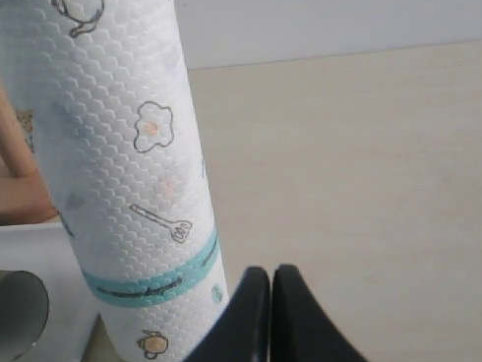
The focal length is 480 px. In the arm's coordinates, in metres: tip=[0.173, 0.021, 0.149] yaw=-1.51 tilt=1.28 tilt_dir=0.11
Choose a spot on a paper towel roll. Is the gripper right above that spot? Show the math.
Paper towel roll: pixel (129, 133)
Where the gripper would land: below the image
Offset right in the image ≈ -0.064 m
Offset up in the image ≈ 0.102 m
Image right, in the arm's axes = (cos(yaw), sin(yaw)) = (cos(-1.51), sin(-1.51)) = (0.061, -0.998)
Image up, in the arm's axes = (-sin(yaw), cos(yaw)) = (0.998, 0.061)
Move = offset right × image right + offset up × image up = -0.064 × (0.061, -0.998) + 0.102 × (0.998, 0.061) = (0.098, 0.070) m
Target = tip + move = (0.173, 0.021) + (0.098, 0.070) = (0.271, 0.091) m
Length of the move = √(0.098² + 0.070²) = 0.120 m
Lined up (within 0.02 m)? 0.120 ≥ 0.02, so no
